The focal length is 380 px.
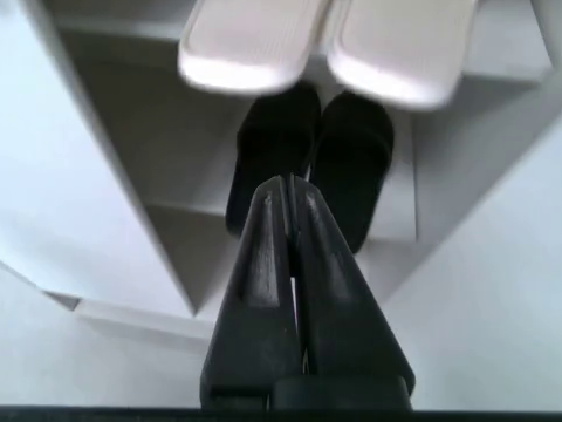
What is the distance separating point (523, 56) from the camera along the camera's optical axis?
9.24 inches

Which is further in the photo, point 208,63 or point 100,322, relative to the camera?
point 100,322

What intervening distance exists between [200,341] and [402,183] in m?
0.51

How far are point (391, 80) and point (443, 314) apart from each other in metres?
0.24

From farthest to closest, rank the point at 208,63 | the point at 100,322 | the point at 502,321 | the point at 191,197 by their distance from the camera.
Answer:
the point at 100,322
the point at 191,197
the point at 502,321
the point at 208,63

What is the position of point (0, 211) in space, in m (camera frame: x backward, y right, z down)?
(-0.382, -0.291, 0.001)

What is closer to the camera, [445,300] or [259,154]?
[445,300]

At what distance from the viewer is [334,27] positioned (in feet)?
0.75

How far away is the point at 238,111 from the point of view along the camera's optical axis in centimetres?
52.8

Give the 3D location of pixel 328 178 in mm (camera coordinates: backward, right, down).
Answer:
(-464, 56, -39)

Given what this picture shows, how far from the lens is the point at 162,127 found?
513 mm

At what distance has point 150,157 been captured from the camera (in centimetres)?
49.0

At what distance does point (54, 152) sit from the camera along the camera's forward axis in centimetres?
27.9

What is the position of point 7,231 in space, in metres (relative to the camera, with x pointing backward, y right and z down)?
(-0.423, -0.314, 0.024)

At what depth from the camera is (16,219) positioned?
1.292ft

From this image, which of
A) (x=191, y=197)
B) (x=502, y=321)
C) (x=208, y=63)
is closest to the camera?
(x=208, y=63)

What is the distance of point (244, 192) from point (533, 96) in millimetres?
295

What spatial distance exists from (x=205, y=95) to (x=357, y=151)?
0.764 feet

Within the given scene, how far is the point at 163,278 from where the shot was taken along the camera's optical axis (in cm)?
48.6

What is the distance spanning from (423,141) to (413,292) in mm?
190

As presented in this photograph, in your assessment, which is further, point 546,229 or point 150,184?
point 150,184

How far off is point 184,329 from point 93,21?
2.005ft

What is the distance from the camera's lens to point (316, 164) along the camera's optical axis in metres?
0.47
